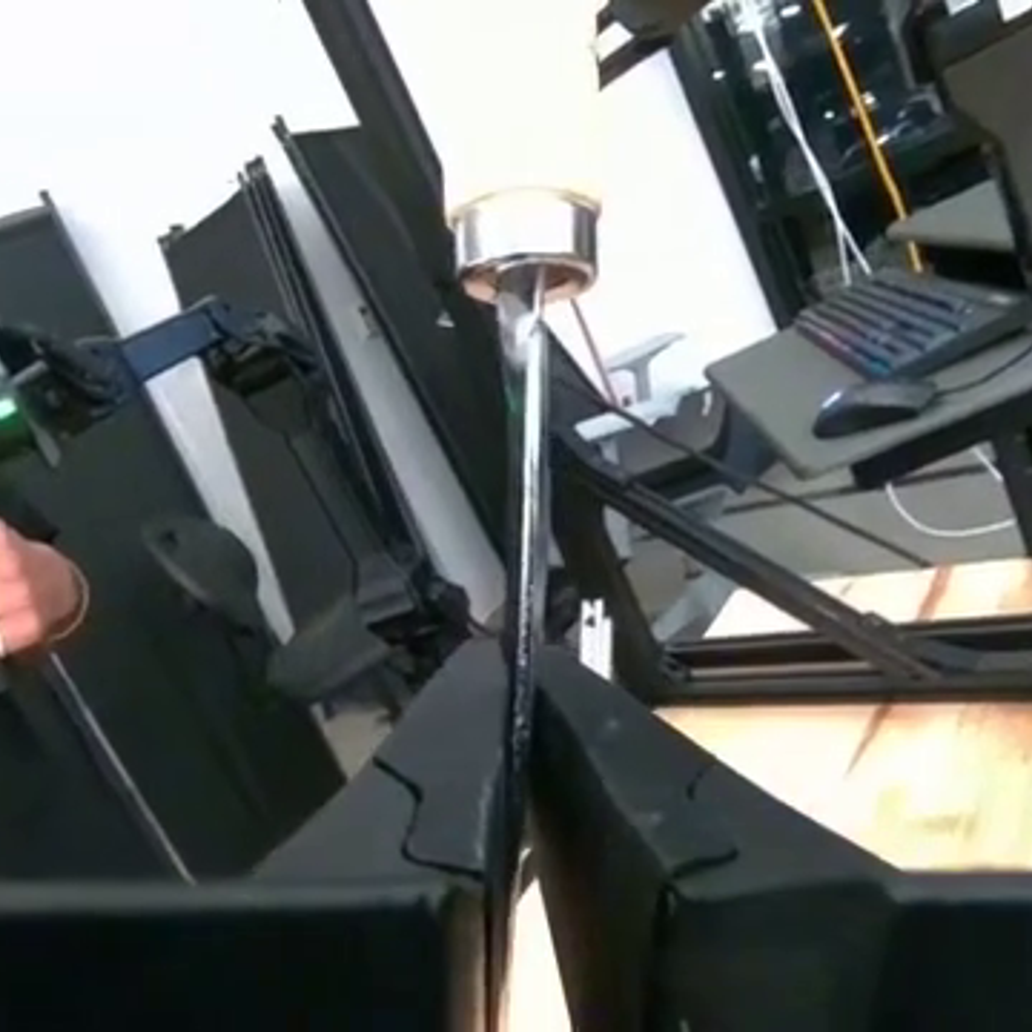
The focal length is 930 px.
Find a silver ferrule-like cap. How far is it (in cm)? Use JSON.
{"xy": [523, 227], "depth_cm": 10.1}
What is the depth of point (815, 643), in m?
0.738
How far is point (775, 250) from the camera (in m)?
3.330
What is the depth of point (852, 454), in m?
0.929
